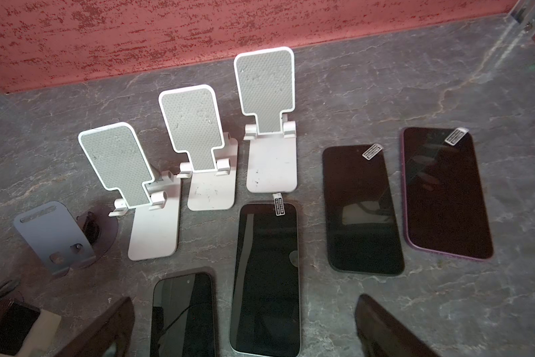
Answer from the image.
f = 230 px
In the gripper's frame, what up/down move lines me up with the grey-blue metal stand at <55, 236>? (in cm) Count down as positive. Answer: 8.7
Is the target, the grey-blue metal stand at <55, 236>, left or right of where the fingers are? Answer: left
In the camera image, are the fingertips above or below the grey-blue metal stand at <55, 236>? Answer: below
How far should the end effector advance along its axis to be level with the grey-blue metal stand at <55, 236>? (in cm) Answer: 15.0
